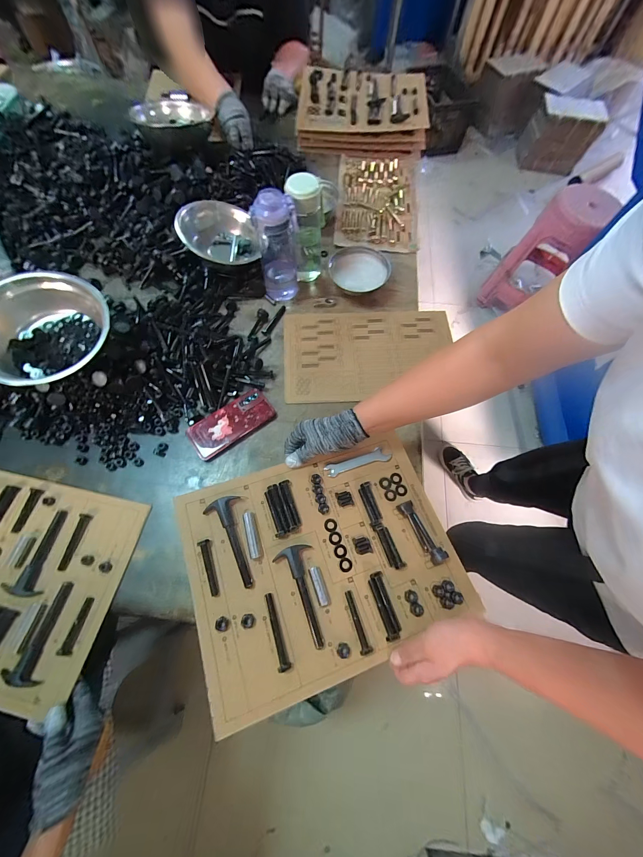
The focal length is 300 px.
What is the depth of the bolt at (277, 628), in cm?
41.3
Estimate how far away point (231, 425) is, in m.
0.600
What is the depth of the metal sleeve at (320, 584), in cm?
43.8
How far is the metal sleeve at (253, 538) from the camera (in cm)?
45.8
